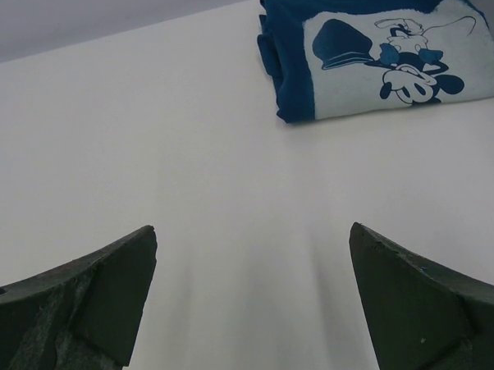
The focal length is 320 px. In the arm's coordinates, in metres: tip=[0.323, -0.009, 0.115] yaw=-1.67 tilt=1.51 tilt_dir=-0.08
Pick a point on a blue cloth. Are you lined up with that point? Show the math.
Blue cloth: pixel (378, 38)
Going straight down, the gripper lands at: (285, 301)
Offset right in the image: about 0.112 m
Offset up in the image: about 0.246 m
Image right, in the arm's axes = (cos(yaw), sin(yaw)) = (cos(-1.67), sin(-1.67)) = (-0.099, -0.995)
Image up, in the arm's axes = (-sin(yaw), cos(yaw)) = (0.995, -0.099)
Move = offset right * image right + offset up * image up = 0.112 * (-0.099, -0.995) + 0.246 * (0.995, -0.099) = (0.234, -0.136) m
Goal = tip + move = (0.323, -0.009) + (0.234, -0.136) = (0.557, -0.145) m
Distance to move = sqrt(0.234^2 + (-0.136)^2) = 0.271 m
Lined up (within 0.02 m)? 0.271 >= 0.02, so no
